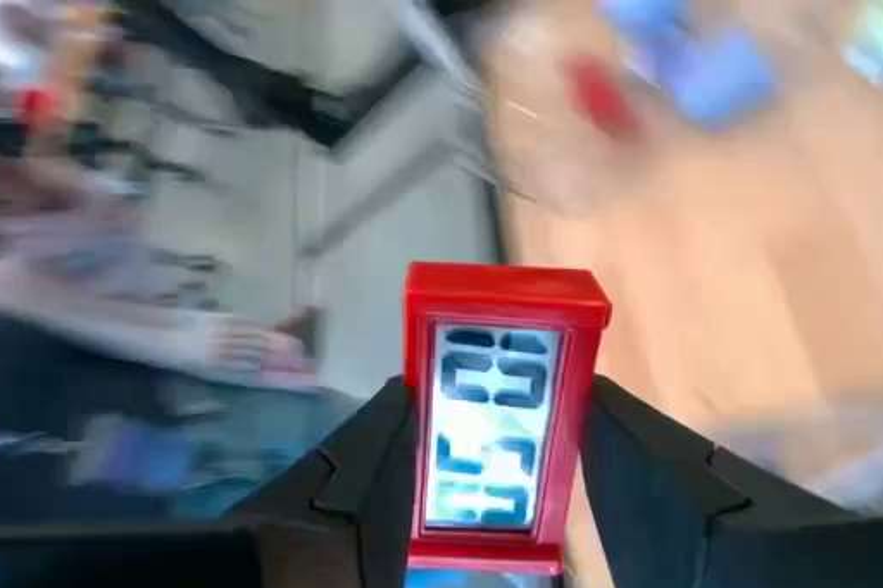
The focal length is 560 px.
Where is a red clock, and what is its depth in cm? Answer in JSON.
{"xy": [504, 414], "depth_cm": 10.2}
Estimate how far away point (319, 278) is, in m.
2.352
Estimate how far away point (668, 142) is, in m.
0.432
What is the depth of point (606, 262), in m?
0.443
